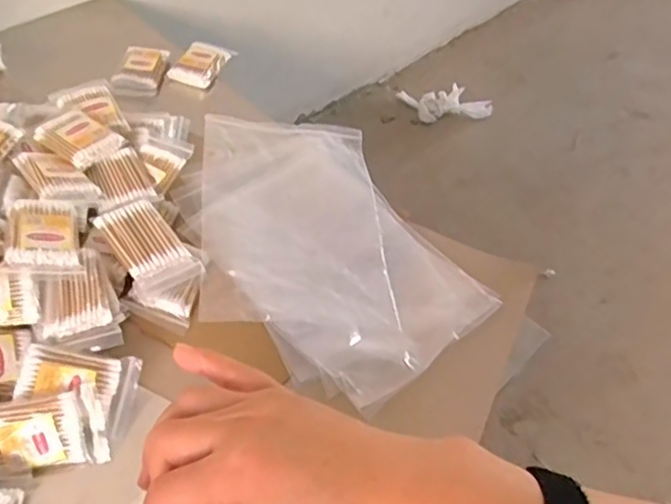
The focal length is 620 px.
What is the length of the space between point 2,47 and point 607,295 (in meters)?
1.188

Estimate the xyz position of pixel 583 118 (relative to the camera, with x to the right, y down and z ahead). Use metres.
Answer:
(0.733, -0.395, 1.835)

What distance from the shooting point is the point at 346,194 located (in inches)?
27.63

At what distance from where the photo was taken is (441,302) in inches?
24.51

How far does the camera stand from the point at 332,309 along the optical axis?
0.598m

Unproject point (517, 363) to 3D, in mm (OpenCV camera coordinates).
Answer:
(169, 104, 576)

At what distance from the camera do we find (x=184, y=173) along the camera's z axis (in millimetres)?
691

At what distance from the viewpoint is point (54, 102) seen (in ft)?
2.302

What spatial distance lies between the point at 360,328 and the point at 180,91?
1.444 feet

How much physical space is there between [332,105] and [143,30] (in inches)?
30.56

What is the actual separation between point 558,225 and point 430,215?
285mm

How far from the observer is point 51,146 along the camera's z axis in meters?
0.639

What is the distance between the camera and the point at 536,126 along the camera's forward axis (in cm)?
174.6

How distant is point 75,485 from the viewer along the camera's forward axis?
19.35 inches

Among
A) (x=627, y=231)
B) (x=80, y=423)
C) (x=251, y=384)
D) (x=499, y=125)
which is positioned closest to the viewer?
(x=251, y=384)

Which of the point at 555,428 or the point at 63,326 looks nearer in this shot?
the point at 63,326

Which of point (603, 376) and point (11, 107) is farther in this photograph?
point (603, 376)

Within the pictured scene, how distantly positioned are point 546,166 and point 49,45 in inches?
46.97

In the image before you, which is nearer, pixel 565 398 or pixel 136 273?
pixel 136 273

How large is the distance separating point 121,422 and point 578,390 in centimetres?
90.7

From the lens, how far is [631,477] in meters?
1.058

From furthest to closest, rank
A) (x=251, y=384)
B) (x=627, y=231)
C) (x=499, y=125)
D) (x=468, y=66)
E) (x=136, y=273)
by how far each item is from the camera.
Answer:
1. (x=468, y=66)
2. (x=499, y=125)
3. (x=627, y=231)
4. (x=136, y=273)
5. (x=251, y=384)

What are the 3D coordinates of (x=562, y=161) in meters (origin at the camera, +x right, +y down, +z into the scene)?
(0.590, -0.236, 1.609)
